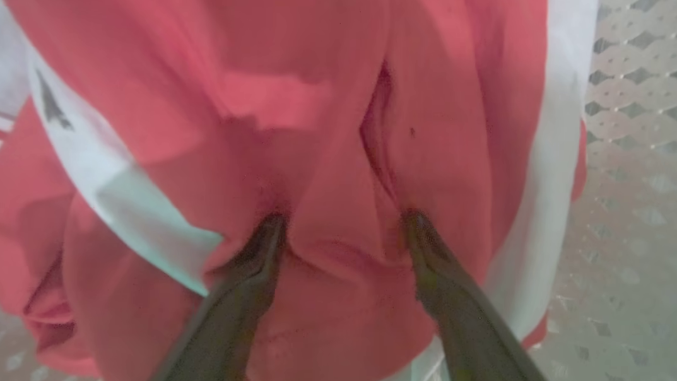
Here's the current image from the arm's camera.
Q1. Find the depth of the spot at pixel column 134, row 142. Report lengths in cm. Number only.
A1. 9.7

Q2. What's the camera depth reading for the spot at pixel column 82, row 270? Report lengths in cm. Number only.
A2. 10.0

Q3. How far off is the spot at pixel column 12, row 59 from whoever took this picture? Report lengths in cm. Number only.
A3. 11.0

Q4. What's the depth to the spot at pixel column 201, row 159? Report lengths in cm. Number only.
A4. 9.4

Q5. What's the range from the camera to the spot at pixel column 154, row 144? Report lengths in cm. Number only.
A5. 9.6

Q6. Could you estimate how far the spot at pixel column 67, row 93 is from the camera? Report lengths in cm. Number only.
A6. 9.6

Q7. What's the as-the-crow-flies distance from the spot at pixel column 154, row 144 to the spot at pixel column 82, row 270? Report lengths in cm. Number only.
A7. 4.7

